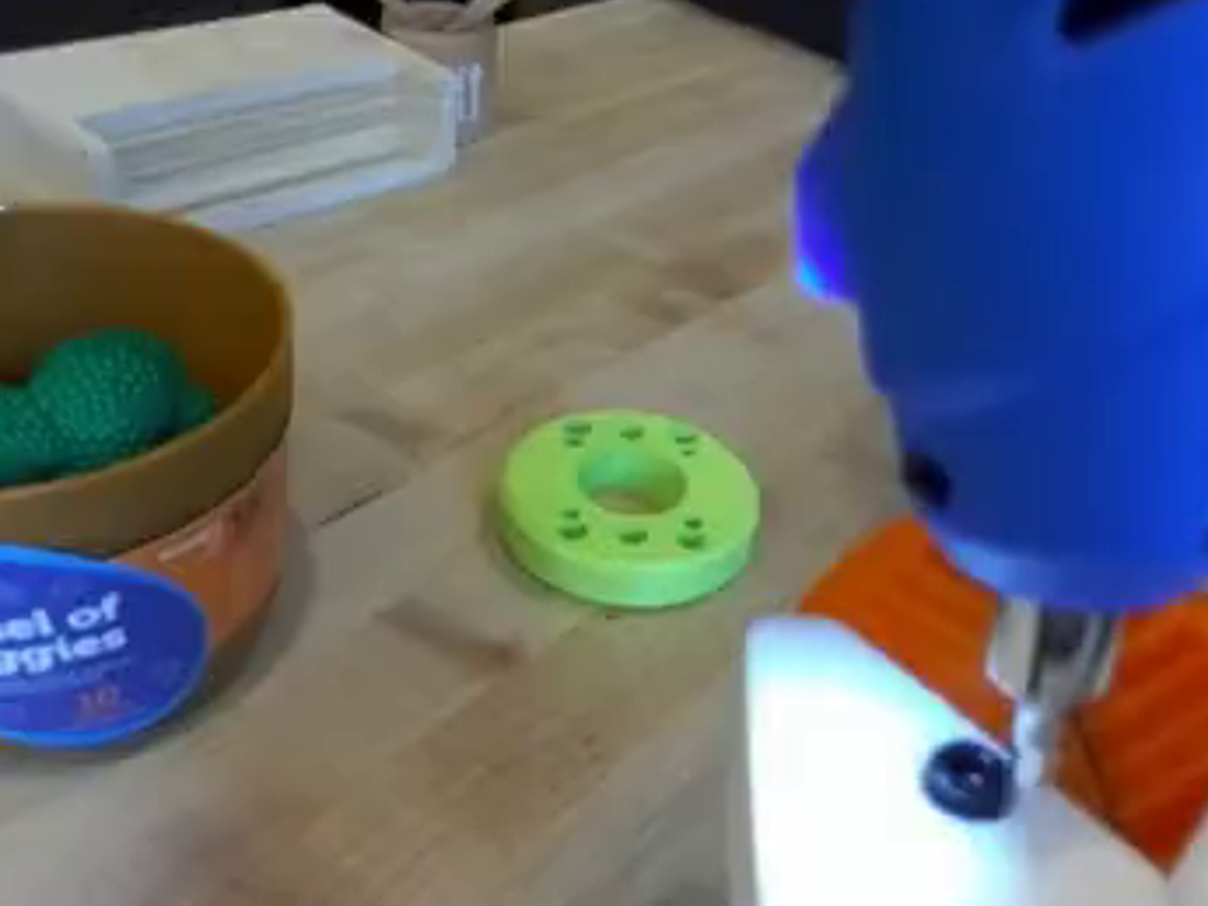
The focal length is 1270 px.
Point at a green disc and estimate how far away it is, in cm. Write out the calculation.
Pixel: (625, 494)
Opposite edges: (498, 508), (758, 508)
Span in the image = 758 - 498 = 260 px
Physical span ≈ 8.7 cm
Depth = focal length · physical span / span in the image = 1270 · 8.7 / 260 = 42.5 cm
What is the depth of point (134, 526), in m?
0.29
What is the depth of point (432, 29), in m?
0.68
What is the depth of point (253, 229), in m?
0.59
